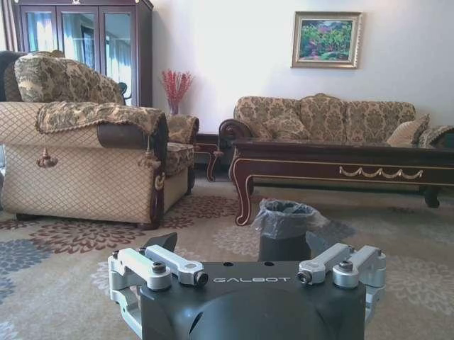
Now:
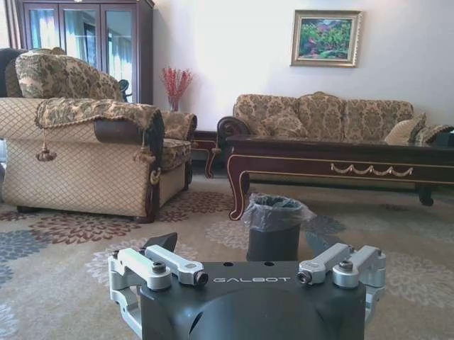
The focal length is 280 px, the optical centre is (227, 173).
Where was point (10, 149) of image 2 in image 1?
[9, 155]
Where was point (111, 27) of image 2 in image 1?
[109, 30]
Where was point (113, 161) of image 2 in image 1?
[116, 167]
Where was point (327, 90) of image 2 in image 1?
[328, 91]
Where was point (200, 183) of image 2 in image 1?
[202, 186]
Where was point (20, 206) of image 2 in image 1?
[20, 214]
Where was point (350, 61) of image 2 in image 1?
[351, 63]
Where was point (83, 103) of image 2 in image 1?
[85, 106]
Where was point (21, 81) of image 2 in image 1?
[21, 84]
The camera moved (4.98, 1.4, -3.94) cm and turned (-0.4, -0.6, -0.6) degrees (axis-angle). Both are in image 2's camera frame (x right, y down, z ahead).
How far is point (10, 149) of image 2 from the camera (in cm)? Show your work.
Same point in image 1: (9, 155)
Lens distortion: small
With the camera's turn undone = (9, 155) rotated by (0.4, 0.6, 0.6) degrees = (14, 151)
Parallax in x = 14 − 10 = 4 px, too small to triangulate
Estimated depth ≈ 150.8 cm
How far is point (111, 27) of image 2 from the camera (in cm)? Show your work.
Same point in image 1: (109, 30)
Lens distortion: small
With the camera's turn undone = (109, 30) rotated by (0.4, 0.6, 0.6) degrees = (114, 27)
Parallax in x = 114 − 111 = 3 px, too small to triangulate
Estimated depth ≈ 320.9 cm
